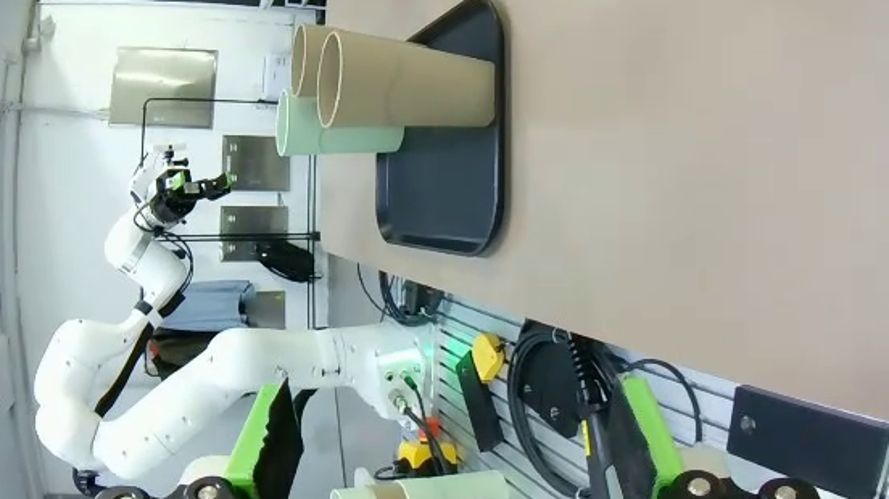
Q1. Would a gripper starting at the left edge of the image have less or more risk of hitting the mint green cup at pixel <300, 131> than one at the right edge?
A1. More.

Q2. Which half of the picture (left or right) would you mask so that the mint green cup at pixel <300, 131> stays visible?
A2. Right.

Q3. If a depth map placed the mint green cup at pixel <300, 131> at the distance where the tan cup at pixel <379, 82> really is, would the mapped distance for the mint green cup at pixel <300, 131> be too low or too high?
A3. Too low.

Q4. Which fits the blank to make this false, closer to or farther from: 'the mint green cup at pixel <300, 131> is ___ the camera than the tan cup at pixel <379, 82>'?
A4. Closer to.

